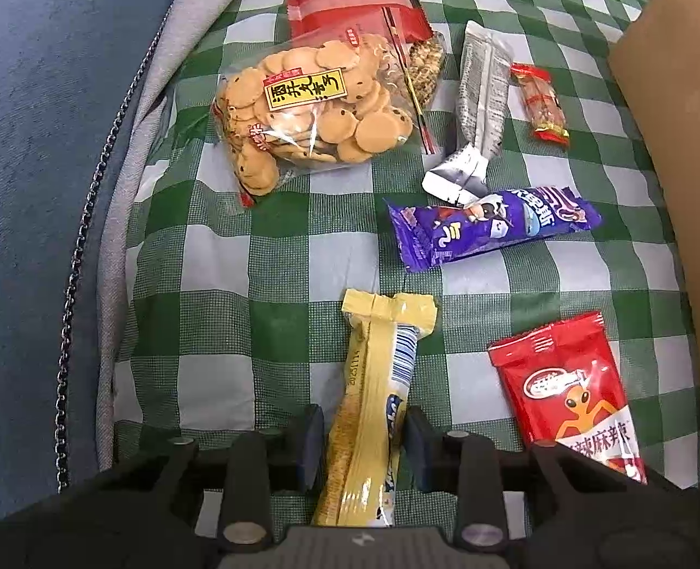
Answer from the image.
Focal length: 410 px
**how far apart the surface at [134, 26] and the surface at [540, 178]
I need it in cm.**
26.2

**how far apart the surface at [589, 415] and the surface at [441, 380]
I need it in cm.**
7.5

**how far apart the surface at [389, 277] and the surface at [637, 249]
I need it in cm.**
15.5

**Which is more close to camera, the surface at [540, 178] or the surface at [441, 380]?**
surface at [441, 380]

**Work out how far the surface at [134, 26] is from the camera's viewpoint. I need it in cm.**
18.4

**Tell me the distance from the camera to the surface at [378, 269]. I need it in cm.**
18.5

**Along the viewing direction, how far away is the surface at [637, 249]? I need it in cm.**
19.7

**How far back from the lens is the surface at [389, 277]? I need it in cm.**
18.4

